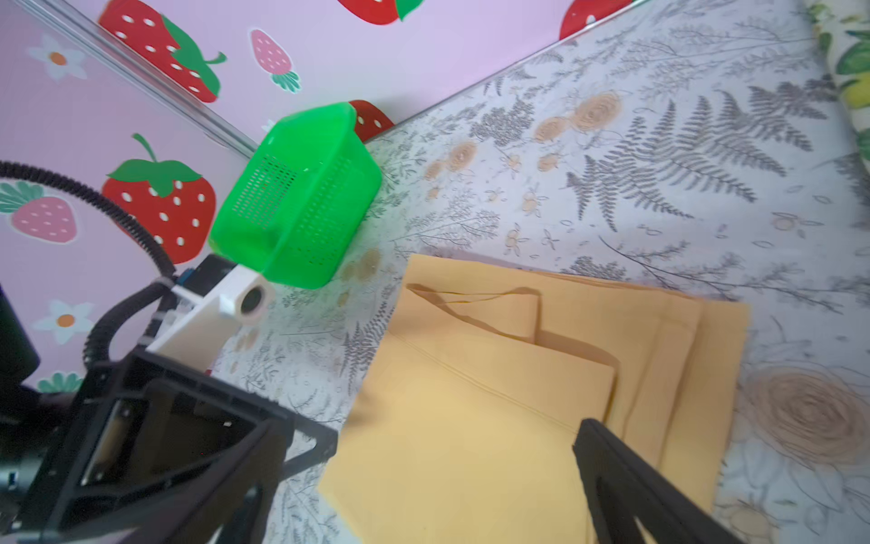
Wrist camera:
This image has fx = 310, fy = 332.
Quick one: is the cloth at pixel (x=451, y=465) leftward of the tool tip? No.
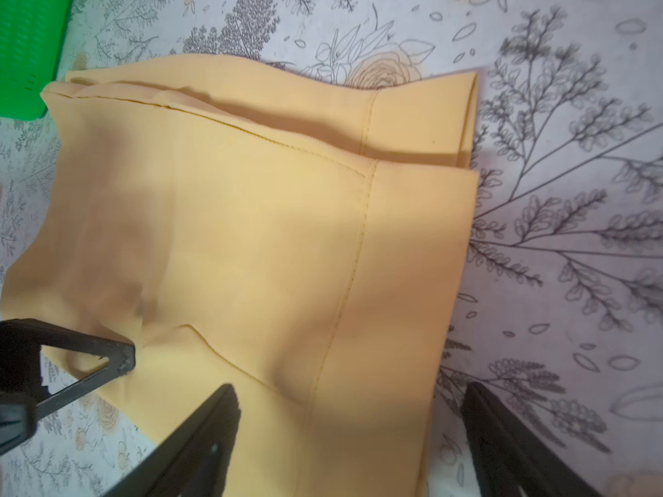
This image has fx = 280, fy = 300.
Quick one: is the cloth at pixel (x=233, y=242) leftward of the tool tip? Yes.
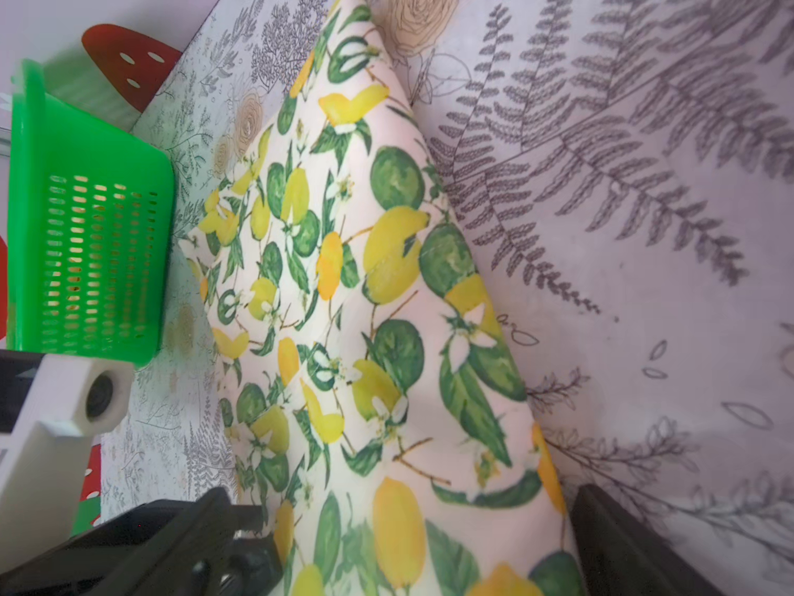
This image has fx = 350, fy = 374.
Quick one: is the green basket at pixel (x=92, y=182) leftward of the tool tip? Yes.
